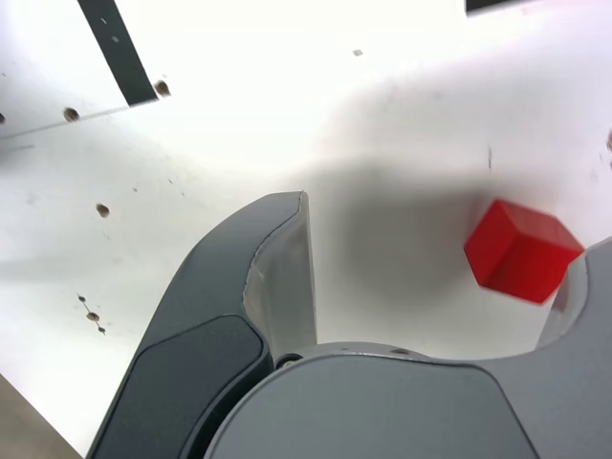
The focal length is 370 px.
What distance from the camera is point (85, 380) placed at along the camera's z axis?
0.382 m

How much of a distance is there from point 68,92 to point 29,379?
333 millimetres

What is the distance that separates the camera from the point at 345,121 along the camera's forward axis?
210 millimetres

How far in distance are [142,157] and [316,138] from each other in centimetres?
11.2

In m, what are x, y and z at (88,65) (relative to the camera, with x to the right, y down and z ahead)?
(-0.122, -0.093, 0.210)

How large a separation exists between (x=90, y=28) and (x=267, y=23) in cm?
9.7

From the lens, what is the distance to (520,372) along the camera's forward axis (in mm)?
56

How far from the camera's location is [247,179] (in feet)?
0.776

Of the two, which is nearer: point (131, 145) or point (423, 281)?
point (131, 145)

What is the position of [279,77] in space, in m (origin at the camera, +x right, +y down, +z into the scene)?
(-0.013, -0.082, 0.202)

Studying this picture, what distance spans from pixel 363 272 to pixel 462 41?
0.152 meters

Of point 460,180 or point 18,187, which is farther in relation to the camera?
point 18,187

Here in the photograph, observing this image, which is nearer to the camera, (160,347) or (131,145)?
(160,347)

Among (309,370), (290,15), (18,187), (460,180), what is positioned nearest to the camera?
(309,370)

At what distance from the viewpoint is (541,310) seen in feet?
0.866

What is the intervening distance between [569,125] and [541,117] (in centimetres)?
1.6

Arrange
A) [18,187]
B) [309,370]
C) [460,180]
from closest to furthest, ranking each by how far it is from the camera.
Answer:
[309,370] < [460,180] < [18,187]

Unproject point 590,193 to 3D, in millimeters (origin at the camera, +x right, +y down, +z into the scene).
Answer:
(167, -21, 214)

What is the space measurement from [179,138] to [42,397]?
1.215 feet

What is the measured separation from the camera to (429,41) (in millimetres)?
184

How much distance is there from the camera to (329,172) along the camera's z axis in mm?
227

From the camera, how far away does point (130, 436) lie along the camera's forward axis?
0.189 feet

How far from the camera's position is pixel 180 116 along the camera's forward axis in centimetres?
22.0
